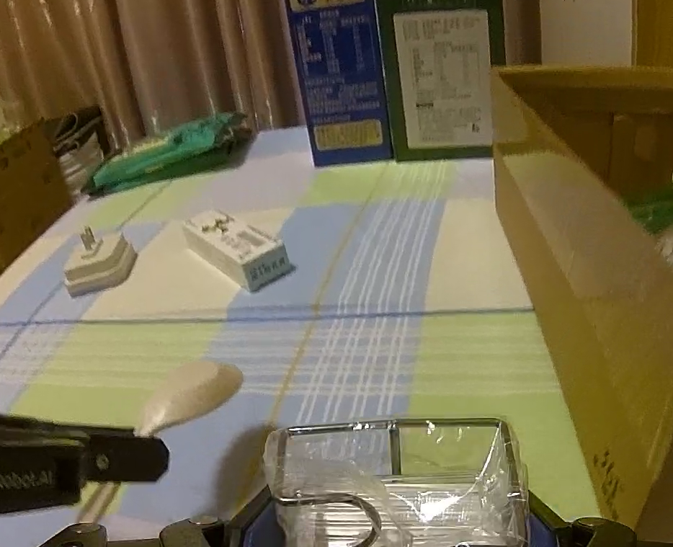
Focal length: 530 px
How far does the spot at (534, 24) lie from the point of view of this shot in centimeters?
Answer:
122.6 centimetres.
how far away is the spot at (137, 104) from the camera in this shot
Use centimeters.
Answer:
153.7 centimetres.
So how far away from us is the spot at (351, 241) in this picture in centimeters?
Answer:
42.5 centimetres.
